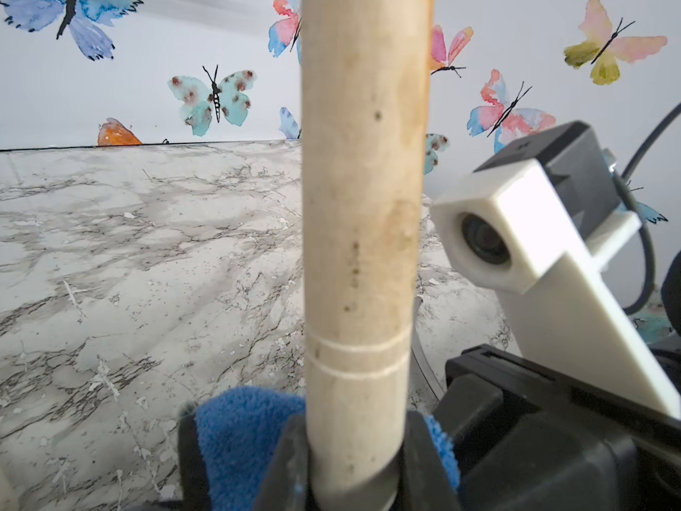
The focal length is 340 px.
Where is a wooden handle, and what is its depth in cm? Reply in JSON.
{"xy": [365, 29], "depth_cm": 4.7}
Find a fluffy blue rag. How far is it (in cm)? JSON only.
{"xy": [233, 412], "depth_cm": 9.8}
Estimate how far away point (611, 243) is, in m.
0.102
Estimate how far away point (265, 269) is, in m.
0.389
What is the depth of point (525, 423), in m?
0.106
